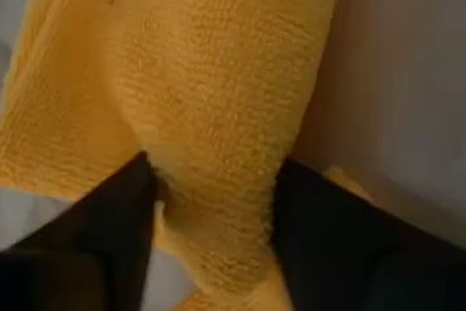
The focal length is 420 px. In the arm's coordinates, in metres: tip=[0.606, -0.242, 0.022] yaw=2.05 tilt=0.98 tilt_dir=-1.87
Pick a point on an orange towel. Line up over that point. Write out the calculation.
Orange towel: pixel (218, 233)
Where the gripper would land: (218, 173)
Gap right in the picture ≈ 0.006 m
Gap up in the picture ≈ -0.014 m
Picture right, in the arm's axes = (cos(yaw), sin(yaw)) = (cos(2.05), sin(2.05)) = (-0.461, 0.887)
Picture up, in the arm's axes = (-sin(yaw), cos(yaw)) = (-0.887, -0.461)
Move = gap right × picture right + gap up × picture up = 0.006 × (-0.461, 0.887) + (-0.014) × (-0.887, -0.461) = (0.010, 0.012) m
Goal = tip + move = (0.606, -0.242) + (0.010, 0.012) = (0.616, -0.230) m
Length of the move = √(0.010² + 0.012²) = 0.016 m
Lined up to begin with (within 0.02 m)? 0.016 < 0.02, so yes
